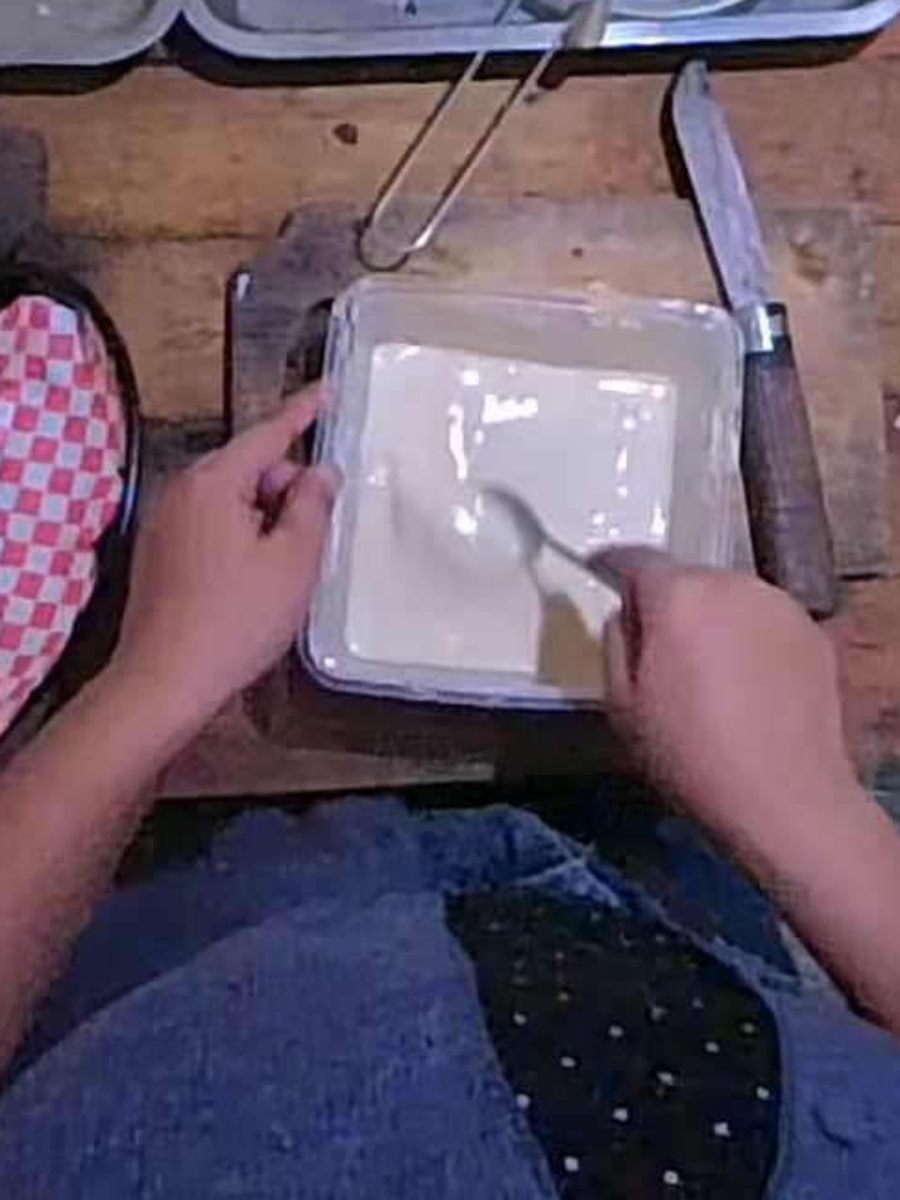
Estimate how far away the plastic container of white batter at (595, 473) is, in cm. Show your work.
Opposite edges: (314, 451), (739, 451)
Real size across the line of sight ≈ 18.4 cm
Size in the image = 739 - 314 = 425 px
Focal length ≈ 1420 px
Depth = focal length · real size / size in the image = 1420 · 18.4 / 425 = 61.5 cm
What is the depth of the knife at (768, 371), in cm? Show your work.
Opposite edges: (695, 60), (807, 606)
Real size across the line of sight ≈ 25.7 cm
Size in the image = √((807 - 695)² + (606 - 60)²) = 557 px
Depth = focal length · real size / size in the image = 1420 · 25.7 / 557 = 65.5 cm
